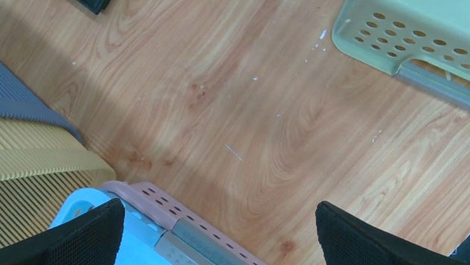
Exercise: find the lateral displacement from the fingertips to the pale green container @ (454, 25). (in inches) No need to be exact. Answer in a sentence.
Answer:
The TCP must translate sideways to align with the pale green container @ (454, 25), by 6 inches right.
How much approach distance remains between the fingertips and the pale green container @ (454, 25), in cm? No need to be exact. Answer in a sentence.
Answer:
Projected onto the approach axis, the distance from the fingertips to the pale green container @ (454, 25) comes to 11 centimetres.
